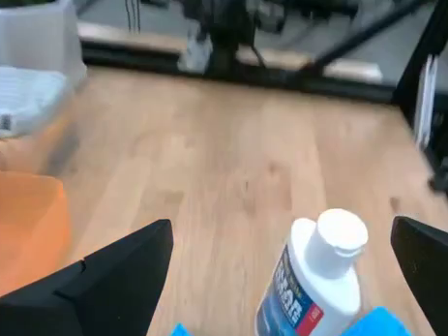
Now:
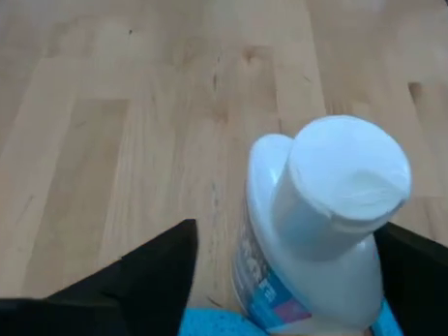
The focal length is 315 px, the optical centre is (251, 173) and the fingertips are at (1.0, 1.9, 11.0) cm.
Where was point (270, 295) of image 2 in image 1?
[296, 315]
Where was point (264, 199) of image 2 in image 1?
[298, 250]
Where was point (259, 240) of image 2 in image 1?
[296, 272]
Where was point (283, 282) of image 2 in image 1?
[309, 294]
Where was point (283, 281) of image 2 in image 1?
[309, 294]
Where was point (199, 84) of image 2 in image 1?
[235, 187]
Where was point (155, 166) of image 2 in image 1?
[200, 243]
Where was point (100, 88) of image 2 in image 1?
[163, 183]
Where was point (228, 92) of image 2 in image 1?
[256, 194]
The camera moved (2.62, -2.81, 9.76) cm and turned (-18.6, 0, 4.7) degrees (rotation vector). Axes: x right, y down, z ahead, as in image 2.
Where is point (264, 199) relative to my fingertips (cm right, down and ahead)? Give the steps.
Same point in image 1: (298, 250)
Lens distortion: small
Corrected for the turn = (298, 250) rotated by (18.6, 0, -4.7) degrees = (299, 142)
Parallax in y = 142 - 199 = -57 px
Pixels from centre = 142 - 173 = -31 px
Depth = (focal length * move down - pixels from centre * move ahead) / parallax = (315 * (-2.81) - (-31) * 9.76) / (-57) = (-885.15 - (-302.56)) / (-57) = -582.59 / (-57) = 10.2 cm
Right of the camera = (x - centre x) * depth / focal length = (264 - 251) * 10.2 / 315 = 0.4 cm
Down from the camera = (y - centre y) * depth / focal length = (199 - 173) * 10.2 / 315 = 0.8 cm
From the fingertips = (right, down, depth) - fingertips = (0.4, 0.8, 10.2) - (1.0, 1.9, 11.0) = (-0.6, -1.1, -0.8) cm
Would the fingertips close on that exact spot? maybe
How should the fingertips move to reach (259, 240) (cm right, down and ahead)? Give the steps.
Same point in image 1: (296, 272)
Lens distortion: small
Corrected for the turn = (296, 272) rotated by (18.6, 0, -4.7) degrees = (298, 163)
Parallax in y = 163 - 240 = -77 px
Pixels from centre = 163 - 173 = -10 px
Depth = (focal length * move down - pixels from centre * move ahead) / parallax = (315 * (-2.81) - (-10) * 9.76) / (-77) = (-885.15 - (-97.6)) / (-77) = -787.55 / (-77) = 10.2 cm
Right of the camera = (x - centre x) * depth / focal length = (259 - 251) * 10.2 / 315 = 0.3 cm
Down from the camera = (y - centre y) * depth / focal length = (240 - 173) * 10.2 / 315 = 2.2 cm
From the fingertips = (right, down, depth) - fingertips = (0.3, 2.2, 10.2) - (1.0, 1.9, 11.0) = (-0.7, 0.3, -0.8) cm
Would the fingertips close on that exact spot? yes
